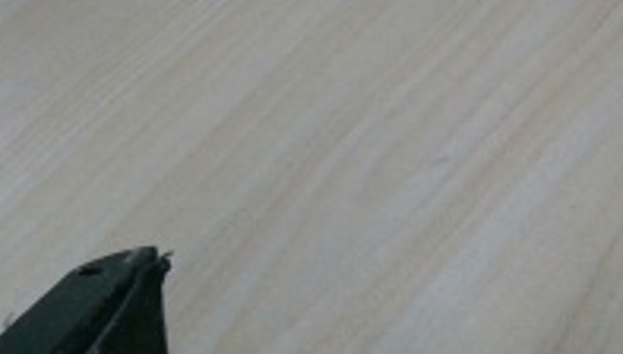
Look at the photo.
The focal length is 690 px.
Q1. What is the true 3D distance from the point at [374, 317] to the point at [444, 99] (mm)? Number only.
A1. 55

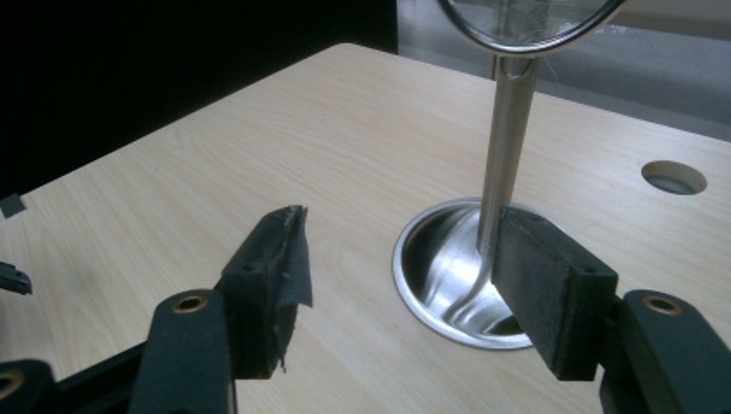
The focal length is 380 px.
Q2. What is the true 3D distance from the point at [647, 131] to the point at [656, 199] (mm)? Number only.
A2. 107

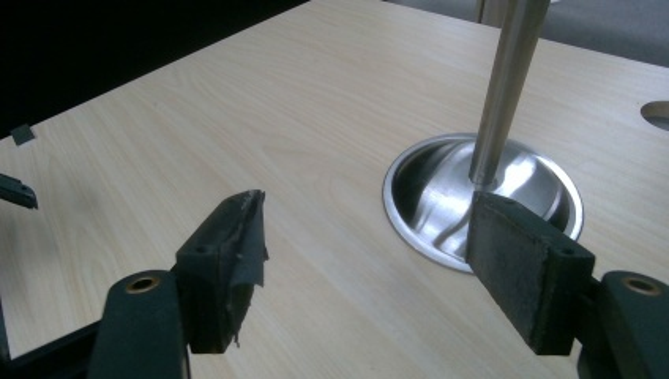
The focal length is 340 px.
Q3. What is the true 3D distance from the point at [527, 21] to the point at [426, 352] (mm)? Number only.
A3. 186

